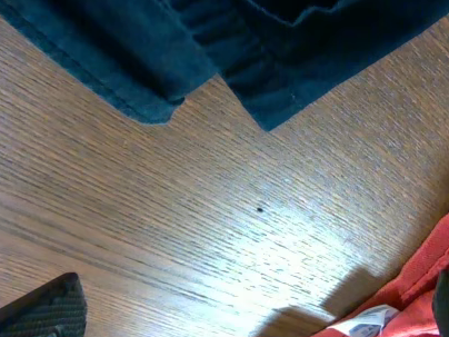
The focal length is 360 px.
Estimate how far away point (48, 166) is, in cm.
13.8
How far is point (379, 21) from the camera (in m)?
0.08
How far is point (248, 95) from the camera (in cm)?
8.7
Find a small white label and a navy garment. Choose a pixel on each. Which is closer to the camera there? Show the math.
Small white label: pixel (361, 328), depth ≈ 20.4 cm
Navy garment: pixel (148, 25), depth ≈ 9.0 cm
Compare the depths: 9.0 < 20.4
Closer: navy garment
